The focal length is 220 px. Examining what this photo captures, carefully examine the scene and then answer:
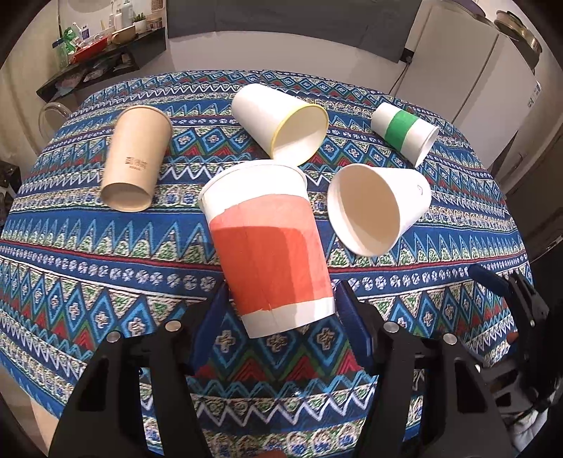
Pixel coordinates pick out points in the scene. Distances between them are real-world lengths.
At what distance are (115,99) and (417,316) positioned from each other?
58.4cm

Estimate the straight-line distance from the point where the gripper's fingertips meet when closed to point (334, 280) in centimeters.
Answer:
5.9

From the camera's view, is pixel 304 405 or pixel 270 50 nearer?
pixel 304 405

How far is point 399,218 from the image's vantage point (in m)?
0.13

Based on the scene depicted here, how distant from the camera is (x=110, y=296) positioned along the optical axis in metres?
0.13

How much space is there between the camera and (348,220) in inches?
7.50

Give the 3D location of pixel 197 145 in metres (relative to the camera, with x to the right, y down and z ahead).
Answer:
(-0.096, -0.096, 0.225)

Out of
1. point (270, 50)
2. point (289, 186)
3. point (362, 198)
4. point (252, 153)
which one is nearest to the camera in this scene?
point (289, 186)

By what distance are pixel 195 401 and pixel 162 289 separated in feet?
0.29

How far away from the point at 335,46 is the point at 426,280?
1091mm

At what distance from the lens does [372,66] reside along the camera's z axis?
822mm

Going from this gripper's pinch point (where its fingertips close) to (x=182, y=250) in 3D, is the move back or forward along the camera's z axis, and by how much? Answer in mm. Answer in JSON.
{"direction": "forward", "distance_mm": 33}

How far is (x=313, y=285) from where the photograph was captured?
104 mm

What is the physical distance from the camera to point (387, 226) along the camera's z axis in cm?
14.6

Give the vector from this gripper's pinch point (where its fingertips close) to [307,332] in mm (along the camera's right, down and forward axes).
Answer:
(19, 41, 15)

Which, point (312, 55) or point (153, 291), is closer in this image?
point (153, 291)

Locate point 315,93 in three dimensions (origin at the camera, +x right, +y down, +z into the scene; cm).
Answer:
(6.4, -25.0, 33.9)

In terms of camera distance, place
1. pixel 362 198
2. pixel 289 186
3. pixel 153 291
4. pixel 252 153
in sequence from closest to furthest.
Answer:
1. pixel 289 186
2. pixel 153 291
3. pixel 362 198
4. pixel 252 153

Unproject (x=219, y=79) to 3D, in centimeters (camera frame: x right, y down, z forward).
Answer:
(-11.3, -27.6, 31.9)

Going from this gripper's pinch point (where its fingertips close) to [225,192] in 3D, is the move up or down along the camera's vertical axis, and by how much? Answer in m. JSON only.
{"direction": "up", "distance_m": 0.054}

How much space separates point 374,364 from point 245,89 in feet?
0.83

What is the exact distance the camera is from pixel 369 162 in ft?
0.83

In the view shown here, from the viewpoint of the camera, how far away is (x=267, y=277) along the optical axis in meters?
0.10

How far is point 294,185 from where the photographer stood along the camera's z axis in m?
0.12

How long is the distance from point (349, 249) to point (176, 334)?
6.00 inches

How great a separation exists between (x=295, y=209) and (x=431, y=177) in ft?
0.94
